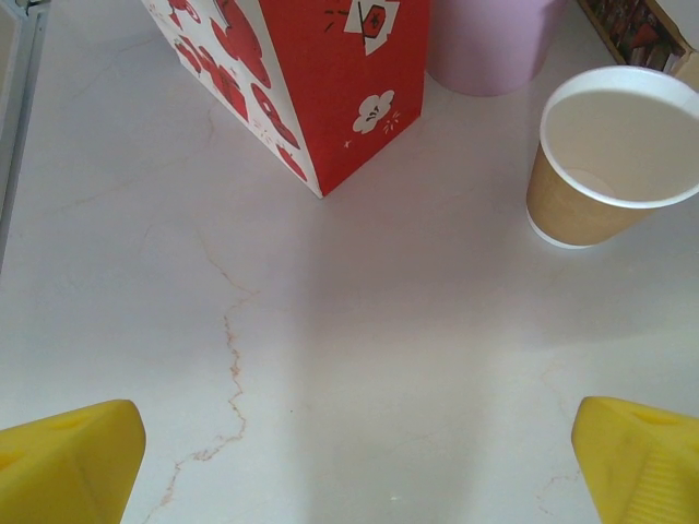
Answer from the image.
Question: Need to align with the red-and-white paper bag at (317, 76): what's my horizontal and vertical correction? Roughly is fine.
Answer: Adjust 2cm left and 6cm up.

